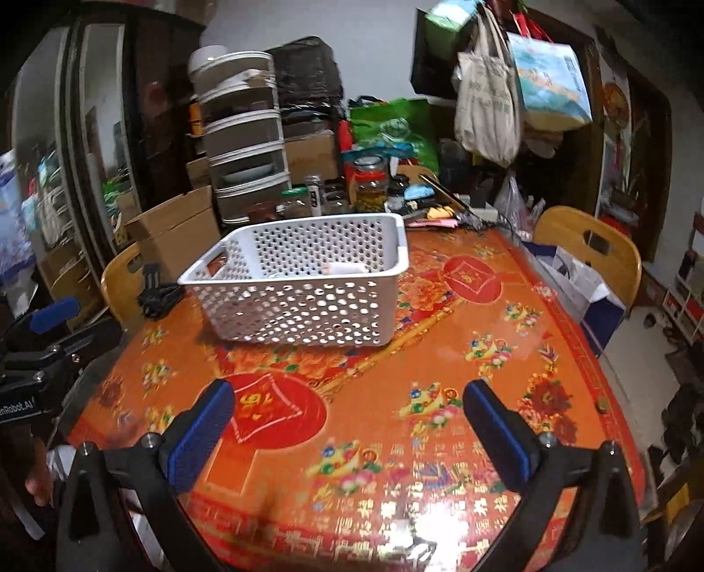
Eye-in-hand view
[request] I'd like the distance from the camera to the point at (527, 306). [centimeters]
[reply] 39.4 cm
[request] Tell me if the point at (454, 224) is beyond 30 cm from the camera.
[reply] Yes
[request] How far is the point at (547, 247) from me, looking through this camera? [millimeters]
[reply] 612 mm
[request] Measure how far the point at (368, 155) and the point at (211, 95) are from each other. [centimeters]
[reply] 73.9 cm
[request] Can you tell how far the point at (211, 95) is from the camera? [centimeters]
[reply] 51.0 cm
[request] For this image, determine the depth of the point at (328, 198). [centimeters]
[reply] 66.5 cm
